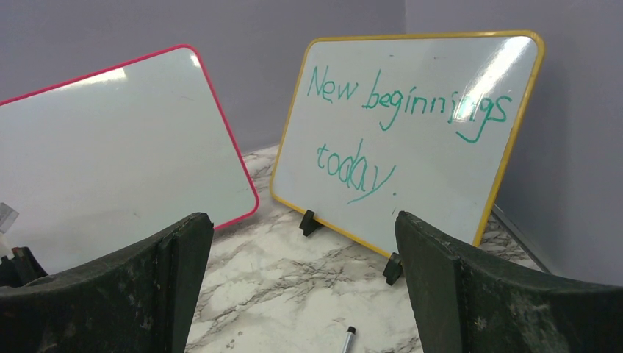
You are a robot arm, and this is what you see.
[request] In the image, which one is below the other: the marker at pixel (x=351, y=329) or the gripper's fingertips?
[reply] the marker at pixel (x=351, y=329)
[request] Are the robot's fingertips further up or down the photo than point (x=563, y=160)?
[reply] down
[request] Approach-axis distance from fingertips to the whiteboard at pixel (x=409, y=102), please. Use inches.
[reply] 9.8 inches
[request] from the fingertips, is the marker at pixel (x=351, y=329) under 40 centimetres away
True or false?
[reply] true
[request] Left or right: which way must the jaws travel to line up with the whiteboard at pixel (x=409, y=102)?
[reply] right
